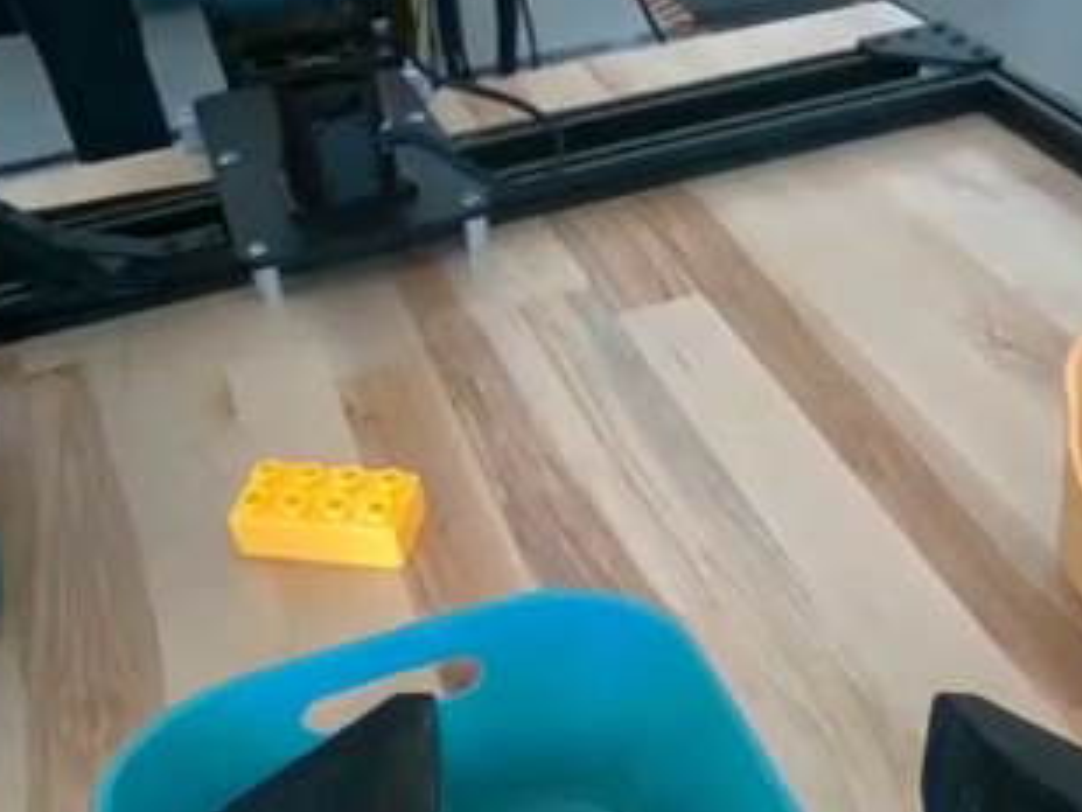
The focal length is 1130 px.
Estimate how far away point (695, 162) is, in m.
0.611
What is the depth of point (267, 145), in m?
0.616
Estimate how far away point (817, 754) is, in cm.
34.6
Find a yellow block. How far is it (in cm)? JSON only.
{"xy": [327, 512], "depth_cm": 40.6}
